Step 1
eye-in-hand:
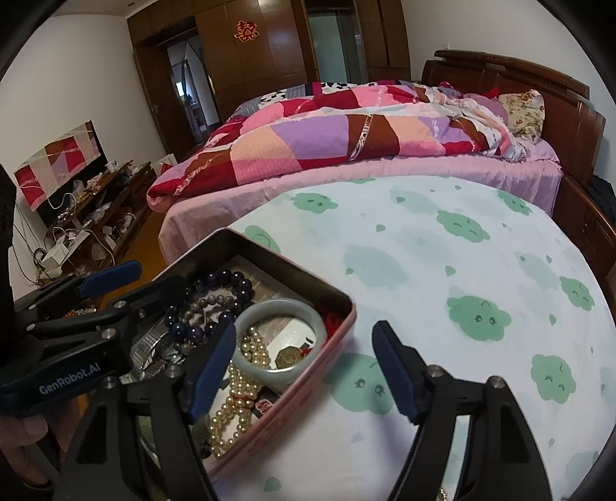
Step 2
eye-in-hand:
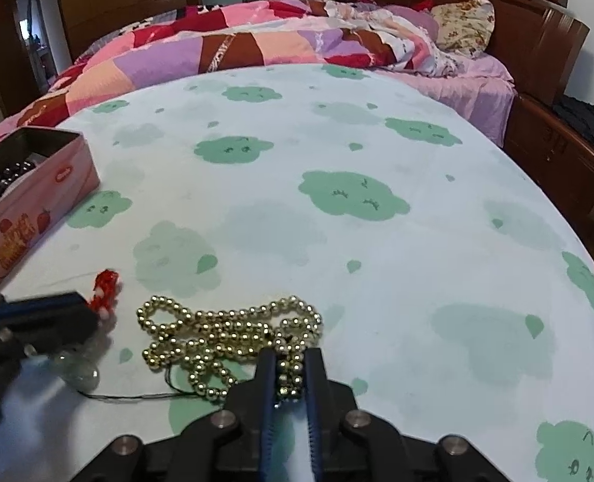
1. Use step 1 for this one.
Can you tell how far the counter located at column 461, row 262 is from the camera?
approximately 19.6 cm
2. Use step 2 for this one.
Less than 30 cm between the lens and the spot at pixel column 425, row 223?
yes
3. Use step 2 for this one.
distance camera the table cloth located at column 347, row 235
approximately 17.3 cm
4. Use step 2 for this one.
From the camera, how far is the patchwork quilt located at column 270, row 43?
approximately 82.1 cm
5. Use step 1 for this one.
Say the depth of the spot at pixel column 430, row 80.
approximately 158.4 cm
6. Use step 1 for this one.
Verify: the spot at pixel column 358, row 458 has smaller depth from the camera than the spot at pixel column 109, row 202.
yes
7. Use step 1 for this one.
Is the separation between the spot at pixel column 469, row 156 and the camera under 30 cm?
no
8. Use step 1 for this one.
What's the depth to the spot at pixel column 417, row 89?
approximately 93.2 cm
